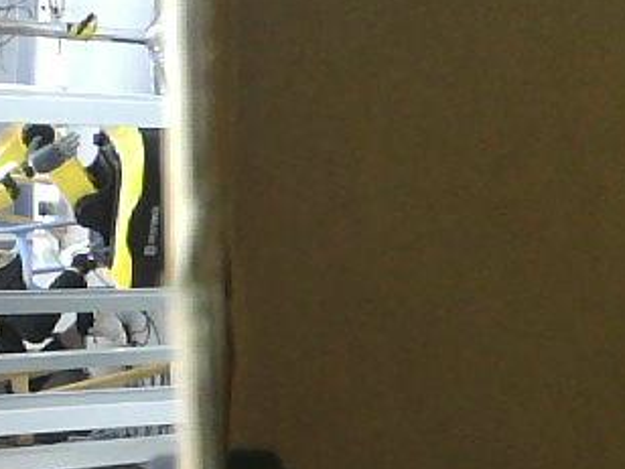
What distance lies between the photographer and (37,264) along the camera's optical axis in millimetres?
3746

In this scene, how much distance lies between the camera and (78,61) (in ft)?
15.069

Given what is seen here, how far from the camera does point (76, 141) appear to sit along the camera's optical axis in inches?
134.48

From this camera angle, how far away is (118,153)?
11.077 feet

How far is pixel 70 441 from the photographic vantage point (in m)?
1.874

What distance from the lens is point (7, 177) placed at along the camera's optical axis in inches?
132.58

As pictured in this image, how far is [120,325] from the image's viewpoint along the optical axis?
129.67 inches

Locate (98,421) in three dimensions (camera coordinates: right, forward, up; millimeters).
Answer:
(-402, 1852, -353)

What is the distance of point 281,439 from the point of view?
17.0 cm

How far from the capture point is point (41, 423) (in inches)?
71.43
